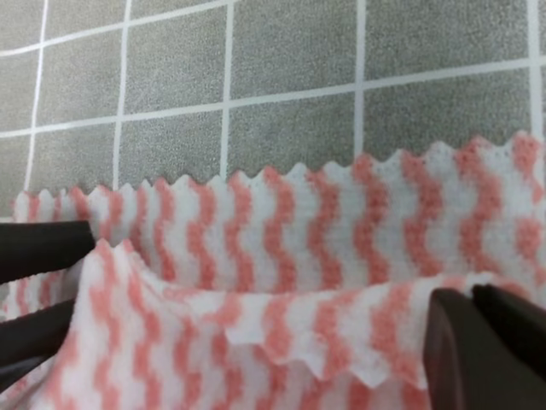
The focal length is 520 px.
Depth-wise, pixel (399, 84) or pixel (540, 224): which comes first?
Pixel (540, 224).
How far away does the towel at (282, 255) sit from the point where this was shot? [centimeters]
16.5cm.
Pixel (246, 81) and pixel (72, 100): how much farther off is the second one? [centimeters]
3.8cm.
Which is closest to the camera between pixel (527, 215) and pixel (316, 168)?
Pixel (527, 215).
How much distance lies between the towel at (282, 255) and pixel (316, 168), point to point? [centimeters]
3.0cm.
